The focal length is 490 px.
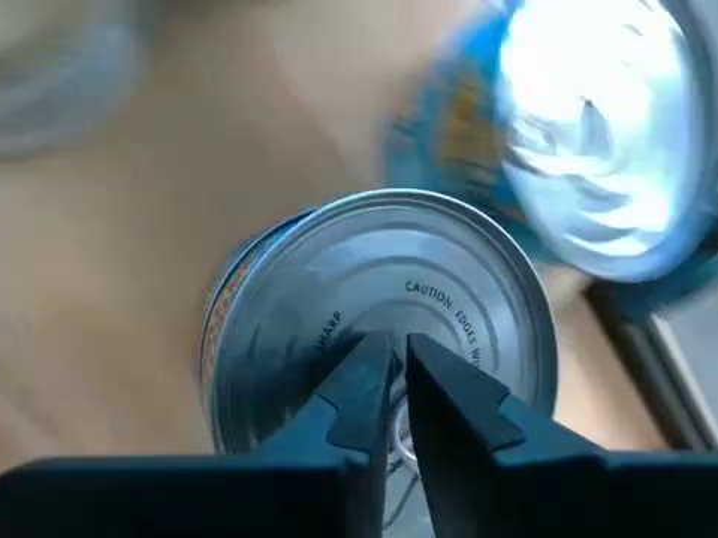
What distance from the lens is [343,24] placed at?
0.21 metres

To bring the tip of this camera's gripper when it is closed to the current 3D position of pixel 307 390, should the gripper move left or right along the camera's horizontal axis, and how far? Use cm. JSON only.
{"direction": "left", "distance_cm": 2.1}

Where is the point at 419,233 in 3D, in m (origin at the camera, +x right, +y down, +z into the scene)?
(0.014, -0.008, 0.110)

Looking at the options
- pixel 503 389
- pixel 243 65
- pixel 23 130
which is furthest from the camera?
pixel 243 65

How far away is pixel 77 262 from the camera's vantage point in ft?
0.58

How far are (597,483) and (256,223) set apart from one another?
0.579 feet

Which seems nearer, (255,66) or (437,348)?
(437,348)

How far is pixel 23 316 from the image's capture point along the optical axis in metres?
0.17

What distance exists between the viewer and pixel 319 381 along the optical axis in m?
0.10

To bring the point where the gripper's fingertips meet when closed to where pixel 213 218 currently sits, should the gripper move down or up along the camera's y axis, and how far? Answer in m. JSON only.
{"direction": "up", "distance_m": 0.039}

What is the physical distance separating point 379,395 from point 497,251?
56 millimetres

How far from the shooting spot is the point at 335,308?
105 millimetres

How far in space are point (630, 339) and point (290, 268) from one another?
242 mm

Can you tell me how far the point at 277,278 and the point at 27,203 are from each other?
0.12 metres

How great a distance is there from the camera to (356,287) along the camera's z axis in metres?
0.11

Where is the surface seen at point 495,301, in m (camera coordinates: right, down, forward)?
(0.033, 0.008, 0.117)

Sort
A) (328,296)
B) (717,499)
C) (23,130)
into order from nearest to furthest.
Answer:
(717,499) < (328,296) < (23,130)

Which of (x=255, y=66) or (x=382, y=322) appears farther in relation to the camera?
(x=255, y=66)

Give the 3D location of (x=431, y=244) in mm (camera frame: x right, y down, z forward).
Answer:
(16, -6, 111)

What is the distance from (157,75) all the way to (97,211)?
0.183ft

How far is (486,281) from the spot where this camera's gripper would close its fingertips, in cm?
2.7

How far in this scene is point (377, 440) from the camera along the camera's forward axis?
69 mm

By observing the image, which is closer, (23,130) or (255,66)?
(23,130)

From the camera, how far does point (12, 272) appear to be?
0.553 feet

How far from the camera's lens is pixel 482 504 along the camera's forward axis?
0.200 feet

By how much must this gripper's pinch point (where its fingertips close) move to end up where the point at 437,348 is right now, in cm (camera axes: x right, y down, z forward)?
(0.6, -0.3, -1.3)

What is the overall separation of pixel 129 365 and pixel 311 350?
0.374 ft
